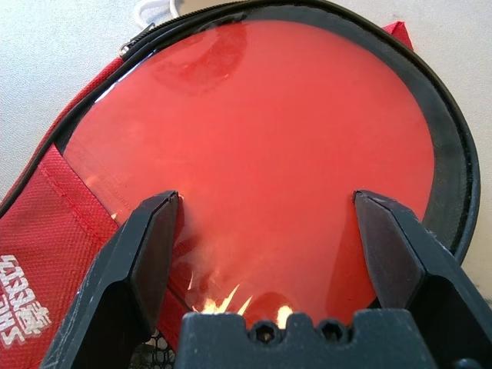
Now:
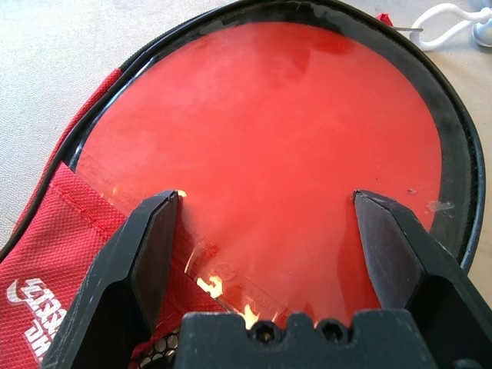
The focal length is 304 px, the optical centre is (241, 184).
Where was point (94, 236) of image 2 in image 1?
[69, 221]
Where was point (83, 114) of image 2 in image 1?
[79, 99]
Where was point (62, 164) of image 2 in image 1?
[53, 146]
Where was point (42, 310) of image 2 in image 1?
[11, 286]
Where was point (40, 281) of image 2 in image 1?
[14, 258]
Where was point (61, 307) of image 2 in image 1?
[29, 286]
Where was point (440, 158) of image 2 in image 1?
[435, 182]
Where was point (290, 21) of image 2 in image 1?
[301, 22]
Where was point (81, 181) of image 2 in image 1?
[67, 165]
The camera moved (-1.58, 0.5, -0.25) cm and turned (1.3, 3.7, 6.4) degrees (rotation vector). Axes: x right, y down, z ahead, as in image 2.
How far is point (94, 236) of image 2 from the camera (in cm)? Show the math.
In image 1: (69, 221)
Lens distortion: small
Without the rotation = (69, 221) rotated by (-1.3, -3.7, -6.4) degrees = (47, 251)
Disparity in x = 47 − 94 = -47 px
Pixels from centre = 47 − 241 = -194 px
Depth = (focal length × move right − pixels from centre × move ahead) / disparity = (304 × (-1.58) − (-194) × (-0.25)) / (-47) = (-480.32 − 48.5) / (-47) = -528.82 / (-47) = 11.3 cm
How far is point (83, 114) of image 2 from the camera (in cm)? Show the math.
In image 1: (79, 99)
Lens distortion: small
Without the rotation = (79, 99) rotated by (-1.3, -3.7, -6.4) degrees = (45, 124)
Disparity in x = 45 − 83 = -38 px
Pixels from centre = 45 − 241 = -196 px
Depth = (focal length × move right − pixels from centre × move ahead) / disparity = (304 × (-1.58) − (-196) × (-0.25)) / (-38) = (-480.32 − 49) / (-38) = -529.32 / (-38) = 13.9 cm
